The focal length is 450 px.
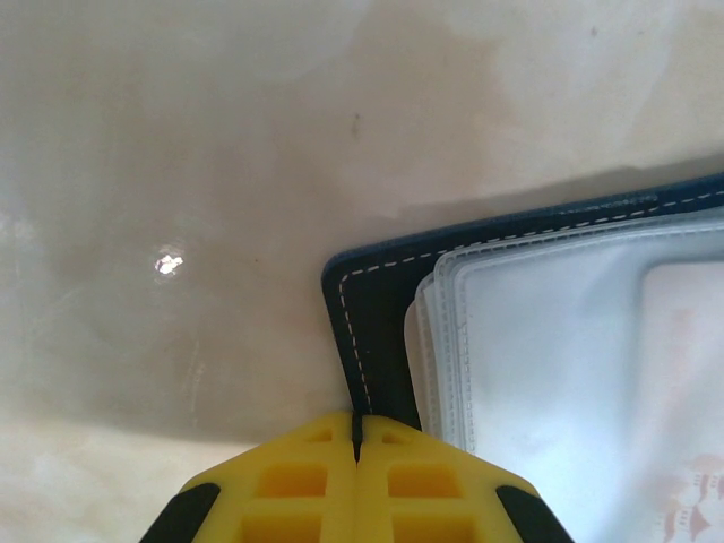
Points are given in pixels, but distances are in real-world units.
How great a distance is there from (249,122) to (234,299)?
0.101ft

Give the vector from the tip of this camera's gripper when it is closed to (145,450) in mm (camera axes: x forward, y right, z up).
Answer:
(0, -45, -3)

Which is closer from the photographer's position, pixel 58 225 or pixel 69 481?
pixel 58 225

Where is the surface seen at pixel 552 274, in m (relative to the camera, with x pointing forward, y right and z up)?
(0.075, 0.033, 0.000)

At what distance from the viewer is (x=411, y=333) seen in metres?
0.079

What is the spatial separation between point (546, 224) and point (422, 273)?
23 mm

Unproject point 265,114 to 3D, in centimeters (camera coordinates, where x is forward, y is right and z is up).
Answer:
(6.8, -1.4, 2.4)

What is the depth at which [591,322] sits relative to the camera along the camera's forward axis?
79 millimetres

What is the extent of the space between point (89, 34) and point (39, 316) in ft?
0.160

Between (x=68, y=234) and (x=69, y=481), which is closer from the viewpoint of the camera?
(x=68, y=234)

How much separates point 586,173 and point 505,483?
0.170ft

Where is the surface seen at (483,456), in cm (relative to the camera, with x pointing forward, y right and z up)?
(8.9, 2.6, -3.6)

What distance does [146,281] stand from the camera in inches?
3.06

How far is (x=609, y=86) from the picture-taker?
69 mm

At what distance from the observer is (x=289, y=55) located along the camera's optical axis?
6.5cm

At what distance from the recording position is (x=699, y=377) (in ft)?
0.274

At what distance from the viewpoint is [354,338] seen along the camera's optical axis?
81 mm

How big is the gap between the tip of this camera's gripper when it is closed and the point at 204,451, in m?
0.033

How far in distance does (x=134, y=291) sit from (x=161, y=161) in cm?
2.4

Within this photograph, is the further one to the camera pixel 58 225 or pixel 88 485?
pixel 88 485

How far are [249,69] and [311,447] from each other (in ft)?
0.200

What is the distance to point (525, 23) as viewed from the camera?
2.55 inches

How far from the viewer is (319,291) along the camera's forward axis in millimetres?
81

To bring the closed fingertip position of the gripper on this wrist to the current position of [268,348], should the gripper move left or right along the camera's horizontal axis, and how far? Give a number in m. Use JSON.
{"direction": "left", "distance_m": 0.017}
